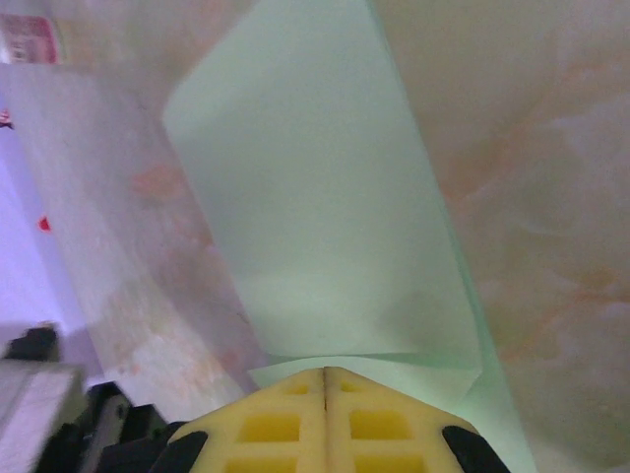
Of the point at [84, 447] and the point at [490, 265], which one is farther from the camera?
the point at [84, 447]
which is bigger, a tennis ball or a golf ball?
a tennis ball
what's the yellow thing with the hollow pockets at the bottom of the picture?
it's the pair of fingers on the gripper.
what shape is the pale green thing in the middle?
it's roughly a rectangle with rounded corners at the far end.
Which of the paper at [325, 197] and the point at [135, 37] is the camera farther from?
the point at [135, 37]
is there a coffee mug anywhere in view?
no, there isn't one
